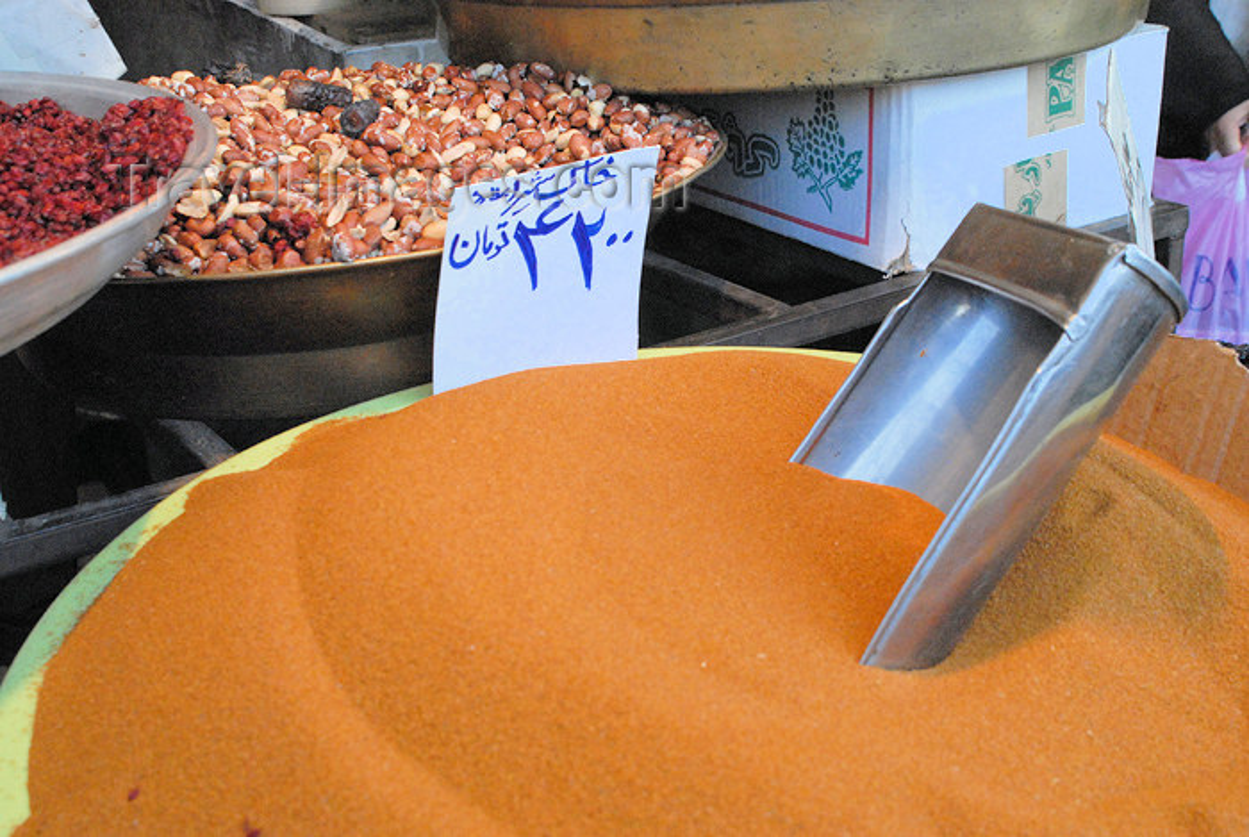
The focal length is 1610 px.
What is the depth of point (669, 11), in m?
1.06
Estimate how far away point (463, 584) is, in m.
0.72
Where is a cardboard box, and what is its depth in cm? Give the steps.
Location: (934, 154)
Opposite edges: (691, 190), (1155, 118)
Size in the image = √((1155 − 691)² + (190 − 118)²) = 470 px
Actual size ≈ 34.3 cm
Distance = focal length × actual size ÷ size in the image = 1610 × 34.3 ÷ 470 = 117.5 cm
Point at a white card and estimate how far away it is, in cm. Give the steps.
Location: (543, 268)
Opposite edges: (434, 389), (657, 149)
Size in the image = √((657 − 434)² + (389 − 149)²) = 328 px
Actual size ≈ 18.7 cm
Distance = focal length × actual size ÷ size in the image = 1610 × 18.7 ÷ 328 = 91.8 cm
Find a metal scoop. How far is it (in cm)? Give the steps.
Location: (989, 402)
Opposite edges: (864, 662), (1078, 231)
Size in the image = √((1078 − 864)² + (662 − 231)²) = 481 px
Actual size ≈ 21.3 cm
Distance = focal length × actual size ÷ size in the image = 1610 × 21.3 ÷ 481 = 71.3 cm
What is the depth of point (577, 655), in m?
0.69
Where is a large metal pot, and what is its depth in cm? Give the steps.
Location: (254, 341)
Opposite edges: (29, 368), (719, 154)
Size in the image = √((719 − 29)² + (368 − 154)²) = 722 px
Actual size ≈ 42.1 cm
Distance = focal length × actual size ÷ size in the image = 1610 × 42.1 ÷ 722 = 93.9 cm
